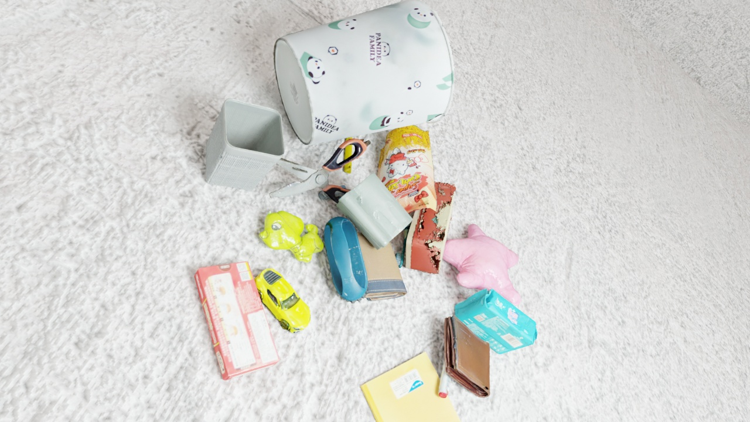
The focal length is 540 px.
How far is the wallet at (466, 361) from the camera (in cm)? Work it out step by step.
Edge pixels: (446, 318), (488, 395)
Real span ≈ 14.8 cm
Span in pixels = √((488 - 446)² + (395 - 318)²) = 88 px
Depth = focal length × real span / span in pixels = 540 × 14.8 / 88 = 90.8 cm
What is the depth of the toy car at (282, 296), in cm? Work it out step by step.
Edge pixels: (259, 273), (304, 328)
Real span ≈ 10.3 cm
Span in pixels = √((304 - 259)² + (328 - 273)²) = 71 px
Depth = focal length × real span / span in pixels = 540 × 10.3 / 71 = 78.3 cm
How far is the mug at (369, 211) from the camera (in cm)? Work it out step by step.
Edge pixels: (353, 188), (395, 237)
Real span ≈ 10.5 cm
Span in pixels = √((395 - 353)² + (237 - 188)²) = 65 px
Depth = focal length × real span / span in pixels = 540 × 10.5 / 65 = 87.2 cm
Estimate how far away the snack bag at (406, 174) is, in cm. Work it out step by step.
Edge pixels: (401, 127), (410, 212)
Real span ≈ 15.9 cm
Span in pixels = √((410 - 401)² + (212 - 127)²) = 85 px
Depth = focal length × real span / span in pixels = 540 × 15.9 / 85 = 101.0 cm
